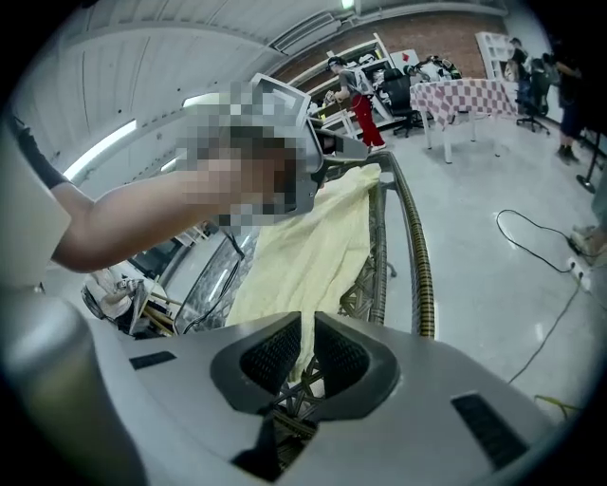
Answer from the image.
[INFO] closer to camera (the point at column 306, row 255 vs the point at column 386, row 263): point at column 386, row 263
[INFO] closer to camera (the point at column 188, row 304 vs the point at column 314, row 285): point at column 314, row 285
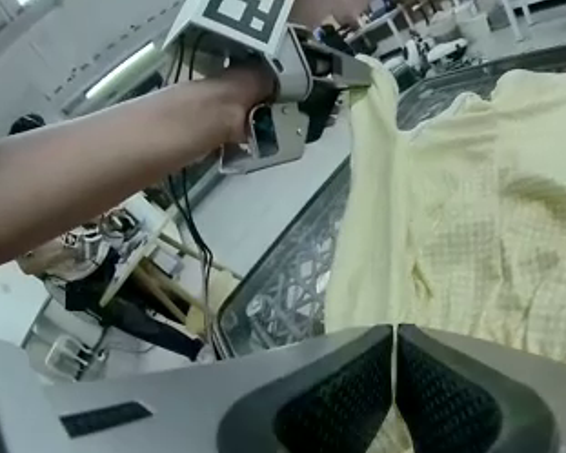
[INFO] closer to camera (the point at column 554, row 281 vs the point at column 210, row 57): point at column 554, row 281
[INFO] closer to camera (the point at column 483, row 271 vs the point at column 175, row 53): point at column 483, row 271
